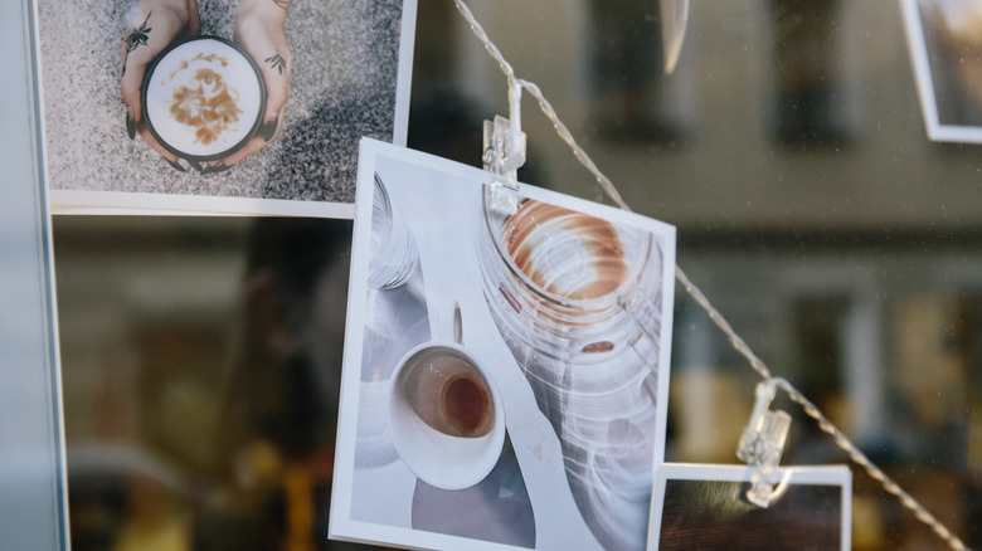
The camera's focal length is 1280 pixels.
Q1. I'm checking: the plastic clothespin @ x=505, y=154 further than 9.6 in from the camera?
A1. yes

Q2. distance from camera to the spot at x=574, y=108?
A2. The scene depth at the spot at x=574, y=108 is 15.9 in.

Q3. Compute the depth of the spot at x=737, y=321 in camera coordinates.
A3. The z-distance from the camera to the spot at x=737, y=321 is 16.2 in.

